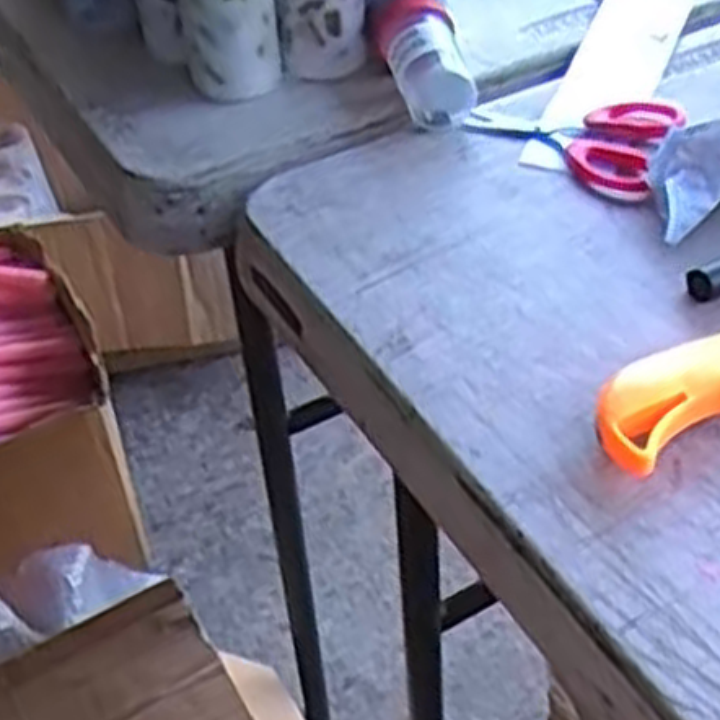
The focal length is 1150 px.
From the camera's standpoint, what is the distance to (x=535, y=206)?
1.876ft

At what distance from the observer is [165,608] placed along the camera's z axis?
990 millimetres

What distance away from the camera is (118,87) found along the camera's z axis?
0.71m

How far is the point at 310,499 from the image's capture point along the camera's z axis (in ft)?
4.56

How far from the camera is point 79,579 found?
1.18 metres

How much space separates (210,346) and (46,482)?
409 mm

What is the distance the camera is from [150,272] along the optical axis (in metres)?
1.43

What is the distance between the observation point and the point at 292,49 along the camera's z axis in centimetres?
65.2

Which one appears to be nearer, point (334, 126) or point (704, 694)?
point (704, 694)

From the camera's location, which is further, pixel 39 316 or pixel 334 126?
pixel 39 316

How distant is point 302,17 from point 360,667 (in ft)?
2.53

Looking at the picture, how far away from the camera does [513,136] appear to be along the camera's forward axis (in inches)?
24.33

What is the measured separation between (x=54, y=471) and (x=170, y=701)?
0.27 meters

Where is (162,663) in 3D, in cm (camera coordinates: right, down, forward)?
(-16.4, 25.2, 96.7)

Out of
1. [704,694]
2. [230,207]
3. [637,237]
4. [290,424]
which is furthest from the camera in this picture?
[290,424]

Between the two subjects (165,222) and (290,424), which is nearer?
(165,222)

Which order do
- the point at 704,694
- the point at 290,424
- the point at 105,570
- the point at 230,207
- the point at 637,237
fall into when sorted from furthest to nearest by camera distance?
the point at 105,570
the point at 290,424
the point at 230,207
the point at 637,237
the point at 704,694

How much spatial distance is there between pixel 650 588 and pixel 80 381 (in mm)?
867

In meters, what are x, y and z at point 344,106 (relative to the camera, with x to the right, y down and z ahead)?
(-0.008, -0.141, 0.647)

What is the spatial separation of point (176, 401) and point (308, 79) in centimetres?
89.6

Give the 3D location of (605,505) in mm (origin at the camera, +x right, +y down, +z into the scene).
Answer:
(93, 55, 431)

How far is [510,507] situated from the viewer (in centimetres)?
43.4

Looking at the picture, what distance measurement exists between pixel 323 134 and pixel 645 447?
285 mm
